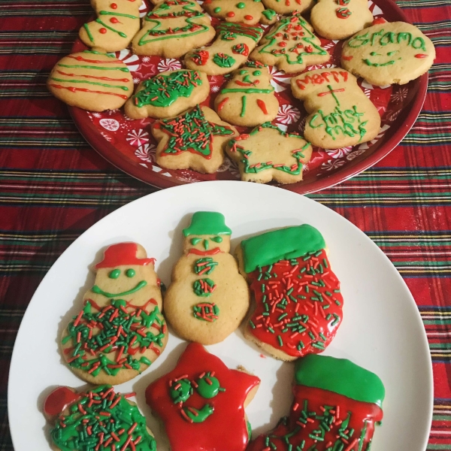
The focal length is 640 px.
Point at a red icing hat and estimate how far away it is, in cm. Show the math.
Pixel: (122, 255)
Opposite edges: (95, 265), (154, 258)
Size in the image = √((154 − 95)² + (265 − 258)²) = 59 px
True size ≈ 3.8 cm
Depth = focal length × true size ÷ size in the image = 640 × 3.8 ÷ 59 = 41.2 cm
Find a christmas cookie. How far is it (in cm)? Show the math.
Pixel: (118, 319)
Opposite edges: (98, 382), (140, 246)
Size in the image = √((140 − 98)² + (382 − 246)²) = 142 px
True size ≈ 8.9 cm
Depth = focal length × true size ÷ size in the image = 640 × 8.9 ÷ 142 = 40.1 cm
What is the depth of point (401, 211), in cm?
46.8
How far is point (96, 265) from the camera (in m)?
0.415
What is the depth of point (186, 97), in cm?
49.8
